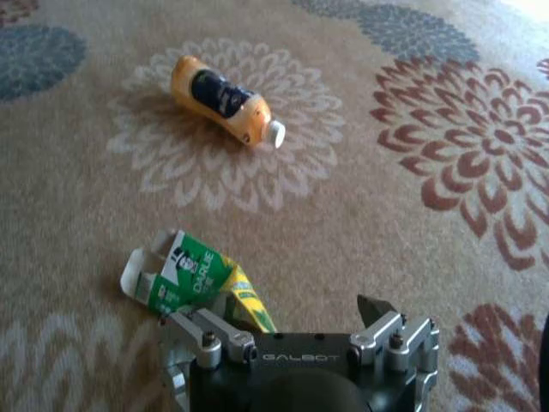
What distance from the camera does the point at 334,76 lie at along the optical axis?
63.5cm

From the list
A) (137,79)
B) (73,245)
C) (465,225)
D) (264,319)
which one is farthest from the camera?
(137,79)

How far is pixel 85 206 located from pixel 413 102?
2.071 feet

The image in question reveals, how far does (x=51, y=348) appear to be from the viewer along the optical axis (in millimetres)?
279

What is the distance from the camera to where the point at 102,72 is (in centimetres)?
54.8

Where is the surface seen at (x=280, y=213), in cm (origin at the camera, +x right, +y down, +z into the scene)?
(0.4, 0.5, 39.6)

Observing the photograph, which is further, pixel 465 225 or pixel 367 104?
pixel 367 104

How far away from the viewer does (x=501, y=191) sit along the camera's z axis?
478mm

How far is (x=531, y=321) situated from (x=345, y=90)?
0.431m

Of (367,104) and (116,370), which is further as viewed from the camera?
(367,104)

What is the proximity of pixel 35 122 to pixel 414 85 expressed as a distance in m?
0.754

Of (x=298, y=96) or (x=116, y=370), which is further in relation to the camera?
(x=298, y=96)

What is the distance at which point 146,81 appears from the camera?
1.793 ft

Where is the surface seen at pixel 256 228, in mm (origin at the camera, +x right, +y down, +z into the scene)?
(-29, 20, 379)

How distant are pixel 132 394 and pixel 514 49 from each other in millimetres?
1173

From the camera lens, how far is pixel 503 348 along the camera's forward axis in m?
0.324

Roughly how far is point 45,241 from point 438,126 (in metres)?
0.676

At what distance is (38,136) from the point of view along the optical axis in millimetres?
436

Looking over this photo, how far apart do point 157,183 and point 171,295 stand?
15.6 cm

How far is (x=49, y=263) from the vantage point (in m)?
0.326

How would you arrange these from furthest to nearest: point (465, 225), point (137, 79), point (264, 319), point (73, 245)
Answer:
point (137, 79) > point (465, 225) > point (73, 245) > point (264, 319)

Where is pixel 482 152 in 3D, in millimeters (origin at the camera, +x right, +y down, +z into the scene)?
(395, -82, 536)

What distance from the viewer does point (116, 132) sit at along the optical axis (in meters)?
0.458
